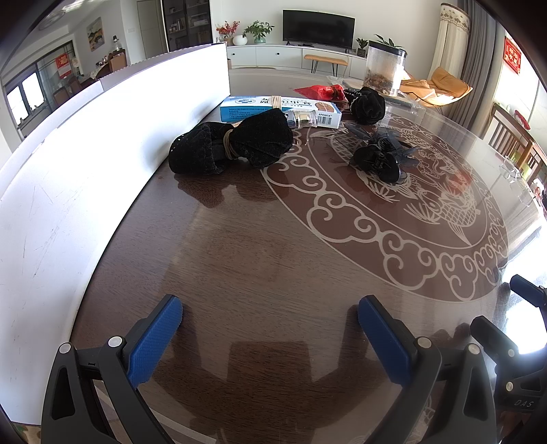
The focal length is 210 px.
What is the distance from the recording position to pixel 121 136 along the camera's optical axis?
4.95 inches

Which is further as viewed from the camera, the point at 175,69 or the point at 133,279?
the point at 175,69

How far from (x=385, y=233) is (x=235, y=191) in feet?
0.398

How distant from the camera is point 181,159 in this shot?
0.152 metres

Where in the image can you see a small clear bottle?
(302, 119)

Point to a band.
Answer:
(228, 146)

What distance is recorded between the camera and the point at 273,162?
166 millimetres

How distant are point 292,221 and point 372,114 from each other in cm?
19.5

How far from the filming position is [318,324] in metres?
0.108

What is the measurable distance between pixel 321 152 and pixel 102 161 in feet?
0.648

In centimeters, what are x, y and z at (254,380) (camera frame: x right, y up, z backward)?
(-0.7, -7.6, -9.2)

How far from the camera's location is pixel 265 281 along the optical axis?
0.124 m

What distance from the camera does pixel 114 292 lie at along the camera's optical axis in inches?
4.58

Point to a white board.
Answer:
(85,164)

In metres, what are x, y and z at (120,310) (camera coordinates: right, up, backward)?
(-0.099, -0.050, -0.110)

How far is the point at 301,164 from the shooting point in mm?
183

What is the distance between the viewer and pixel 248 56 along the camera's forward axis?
2.001 m

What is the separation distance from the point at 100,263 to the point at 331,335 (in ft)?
0.571

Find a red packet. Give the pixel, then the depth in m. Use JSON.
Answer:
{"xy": [319, 91], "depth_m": 0.242}

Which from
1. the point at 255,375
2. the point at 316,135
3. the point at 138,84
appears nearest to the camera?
the point at 255,375

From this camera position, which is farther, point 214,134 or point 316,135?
point 316,135
